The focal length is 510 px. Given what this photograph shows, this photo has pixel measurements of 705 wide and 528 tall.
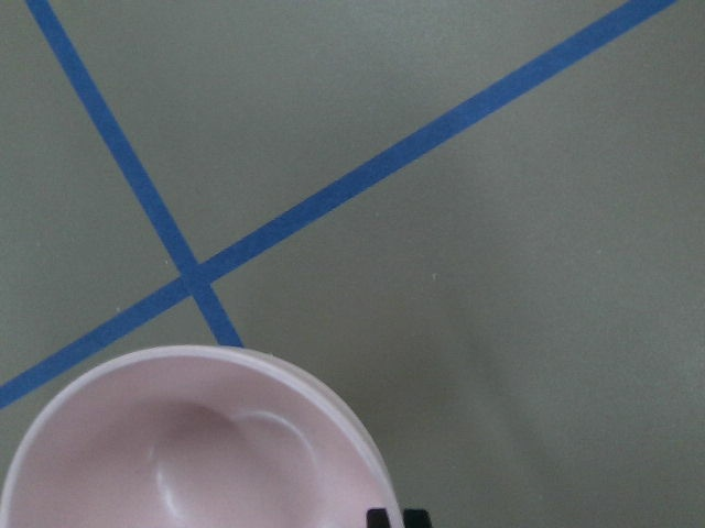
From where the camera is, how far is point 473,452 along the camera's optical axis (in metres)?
0.214

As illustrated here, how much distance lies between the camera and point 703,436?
0.202 meters

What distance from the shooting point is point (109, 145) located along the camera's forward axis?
0.781 feet

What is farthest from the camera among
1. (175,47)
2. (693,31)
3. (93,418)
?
(175,47)

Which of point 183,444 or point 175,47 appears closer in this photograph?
point 183,444

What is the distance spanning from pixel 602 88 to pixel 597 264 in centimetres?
7.2

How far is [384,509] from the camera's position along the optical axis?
15.8cm

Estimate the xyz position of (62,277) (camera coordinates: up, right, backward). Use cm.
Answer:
(-0.7, -13.7, -24.0)

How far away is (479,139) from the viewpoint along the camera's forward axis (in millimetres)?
213

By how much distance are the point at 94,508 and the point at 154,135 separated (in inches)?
6.13

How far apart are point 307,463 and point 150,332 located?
95 millimetres

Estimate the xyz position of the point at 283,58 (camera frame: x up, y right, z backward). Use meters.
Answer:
(0.090, -0.030, -0.224)

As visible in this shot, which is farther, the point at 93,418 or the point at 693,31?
the point at 693,31

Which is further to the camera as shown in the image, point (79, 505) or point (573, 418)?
point (573, 418)

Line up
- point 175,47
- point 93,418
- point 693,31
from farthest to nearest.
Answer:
point 175,47, point 693,31, point 93,418

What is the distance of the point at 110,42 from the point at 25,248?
0.346 ft

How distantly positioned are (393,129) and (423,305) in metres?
0.077

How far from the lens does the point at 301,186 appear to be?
8.76 inches

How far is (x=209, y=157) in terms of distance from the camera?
0.229 m

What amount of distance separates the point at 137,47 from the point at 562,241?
0.681ft

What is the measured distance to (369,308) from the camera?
22.2cm

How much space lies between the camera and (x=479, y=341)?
212 mm

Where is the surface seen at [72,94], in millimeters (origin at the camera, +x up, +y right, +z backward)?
(80, -133, -240)
